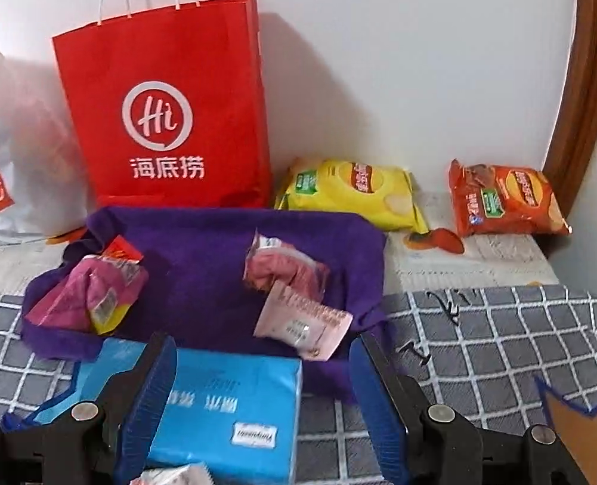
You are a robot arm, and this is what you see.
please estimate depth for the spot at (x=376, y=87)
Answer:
Maybe 17.7 in.
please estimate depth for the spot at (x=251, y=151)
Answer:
Maybe 15.2 in.
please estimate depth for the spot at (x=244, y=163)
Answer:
Maybe 15.5 in.
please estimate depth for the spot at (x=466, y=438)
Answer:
Maybe 2.6 in.
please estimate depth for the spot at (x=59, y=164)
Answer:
Maybe 15.8 in.
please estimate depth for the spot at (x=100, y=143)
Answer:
Maybe 15.1 in.
